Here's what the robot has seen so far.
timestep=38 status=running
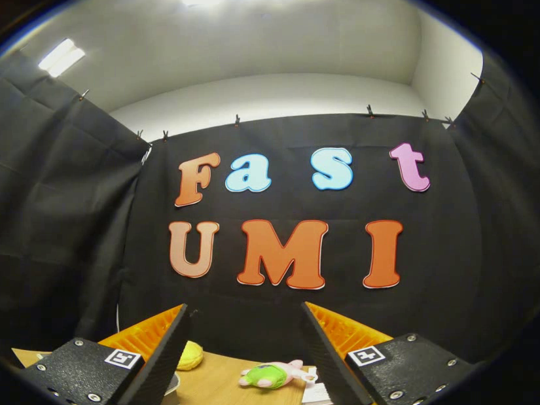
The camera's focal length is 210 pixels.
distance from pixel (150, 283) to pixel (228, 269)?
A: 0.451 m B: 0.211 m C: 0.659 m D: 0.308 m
A
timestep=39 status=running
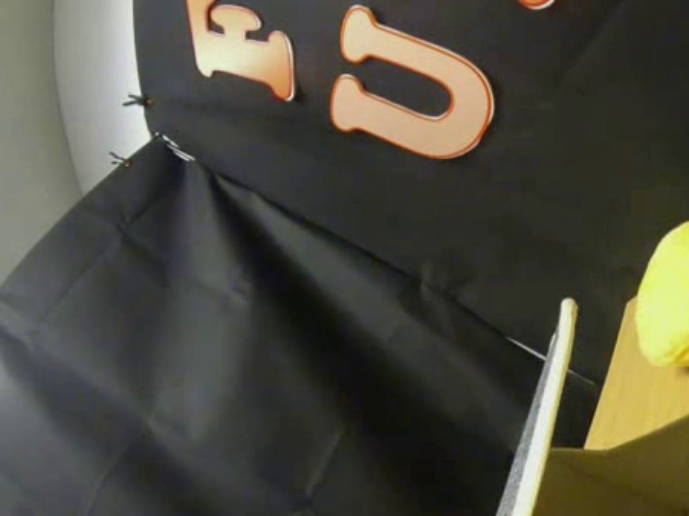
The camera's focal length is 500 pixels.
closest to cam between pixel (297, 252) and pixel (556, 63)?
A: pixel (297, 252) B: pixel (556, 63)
B
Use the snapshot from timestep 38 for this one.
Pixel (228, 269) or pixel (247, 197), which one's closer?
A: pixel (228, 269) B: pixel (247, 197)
A
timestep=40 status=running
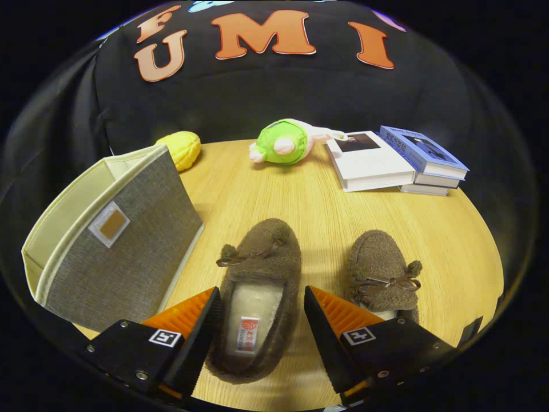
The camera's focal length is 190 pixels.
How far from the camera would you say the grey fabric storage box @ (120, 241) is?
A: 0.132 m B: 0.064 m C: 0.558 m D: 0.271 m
A
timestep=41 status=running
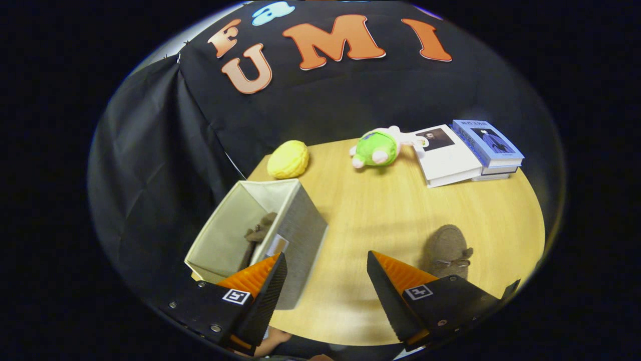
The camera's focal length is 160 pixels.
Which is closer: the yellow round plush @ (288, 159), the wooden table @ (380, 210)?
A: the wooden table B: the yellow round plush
A
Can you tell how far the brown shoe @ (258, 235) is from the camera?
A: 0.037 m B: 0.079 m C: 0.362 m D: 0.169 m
C
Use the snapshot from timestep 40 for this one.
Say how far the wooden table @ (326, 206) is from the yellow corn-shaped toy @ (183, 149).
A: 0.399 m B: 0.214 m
A
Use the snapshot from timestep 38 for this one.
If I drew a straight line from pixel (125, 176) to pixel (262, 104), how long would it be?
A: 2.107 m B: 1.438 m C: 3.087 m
B
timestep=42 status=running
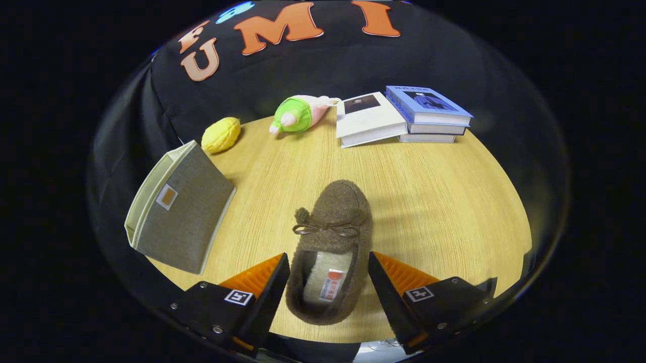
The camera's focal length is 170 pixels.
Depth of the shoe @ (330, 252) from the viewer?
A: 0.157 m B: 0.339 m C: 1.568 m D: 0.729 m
A
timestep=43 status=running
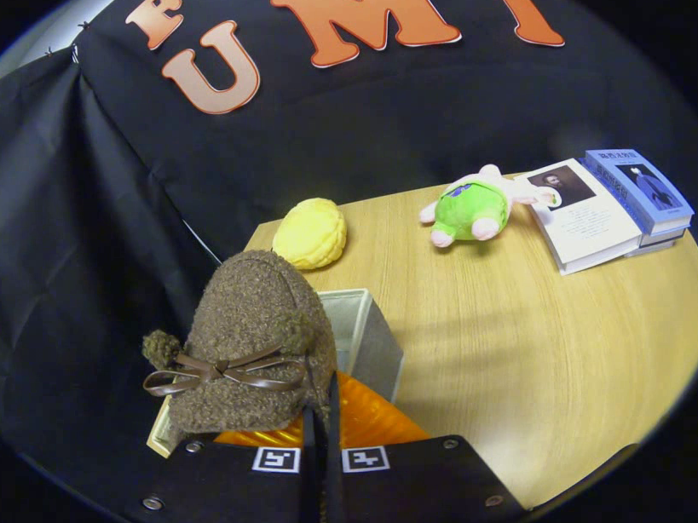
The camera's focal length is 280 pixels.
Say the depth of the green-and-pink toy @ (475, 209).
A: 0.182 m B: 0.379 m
B
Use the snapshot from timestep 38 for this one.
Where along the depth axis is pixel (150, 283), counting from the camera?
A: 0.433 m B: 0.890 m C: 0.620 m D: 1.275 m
B
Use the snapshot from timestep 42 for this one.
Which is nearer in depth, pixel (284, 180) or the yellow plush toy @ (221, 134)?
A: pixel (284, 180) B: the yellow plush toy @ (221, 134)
A
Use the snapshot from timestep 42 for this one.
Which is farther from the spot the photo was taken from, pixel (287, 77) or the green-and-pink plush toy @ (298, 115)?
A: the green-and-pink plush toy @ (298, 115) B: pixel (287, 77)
B
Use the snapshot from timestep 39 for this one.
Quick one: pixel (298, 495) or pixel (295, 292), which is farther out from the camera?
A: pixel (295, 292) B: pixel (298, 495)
A
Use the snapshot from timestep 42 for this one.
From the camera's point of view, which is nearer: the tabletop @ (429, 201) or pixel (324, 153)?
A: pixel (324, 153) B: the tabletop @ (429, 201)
B
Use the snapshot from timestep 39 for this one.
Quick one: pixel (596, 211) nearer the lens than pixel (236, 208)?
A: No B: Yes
B
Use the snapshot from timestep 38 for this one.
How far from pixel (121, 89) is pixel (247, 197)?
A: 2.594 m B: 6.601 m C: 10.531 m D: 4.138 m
A
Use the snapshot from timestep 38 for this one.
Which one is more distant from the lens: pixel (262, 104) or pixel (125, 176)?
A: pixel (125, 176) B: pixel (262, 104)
B
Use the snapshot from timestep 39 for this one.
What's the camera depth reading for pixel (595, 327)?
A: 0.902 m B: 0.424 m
A
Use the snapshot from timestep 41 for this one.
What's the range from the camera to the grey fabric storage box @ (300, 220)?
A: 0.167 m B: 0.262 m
B
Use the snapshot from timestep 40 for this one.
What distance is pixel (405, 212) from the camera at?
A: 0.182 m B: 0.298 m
B
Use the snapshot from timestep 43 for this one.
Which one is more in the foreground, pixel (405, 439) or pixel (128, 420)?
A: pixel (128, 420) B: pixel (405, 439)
B
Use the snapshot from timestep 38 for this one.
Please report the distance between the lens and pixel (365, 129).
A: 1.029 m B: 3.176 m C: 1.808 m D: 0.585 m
A
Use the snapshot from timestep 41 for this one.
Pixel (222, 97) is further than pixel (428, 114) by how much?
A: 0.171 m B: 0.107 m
B
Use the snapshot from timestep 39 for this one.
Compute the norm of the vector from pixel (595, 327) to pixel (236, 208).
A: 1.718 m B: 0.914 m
B
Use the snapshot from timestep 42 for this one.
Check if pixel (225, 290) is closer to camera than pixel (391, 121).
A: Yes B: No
A
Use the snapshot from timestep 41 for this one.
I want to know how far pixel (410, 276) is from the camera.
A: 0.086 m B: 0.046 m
A
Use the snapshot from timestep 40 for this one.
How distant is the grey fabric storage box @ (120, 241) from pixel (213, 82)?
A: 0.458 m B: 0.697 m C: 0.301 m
B
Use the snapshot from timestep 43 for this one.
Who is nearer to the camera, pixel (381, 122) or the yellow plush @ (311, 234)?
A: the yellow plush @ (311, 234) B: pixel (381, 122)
A
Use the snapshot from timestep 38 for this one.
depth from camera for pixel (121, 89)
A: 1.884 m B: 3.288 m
A
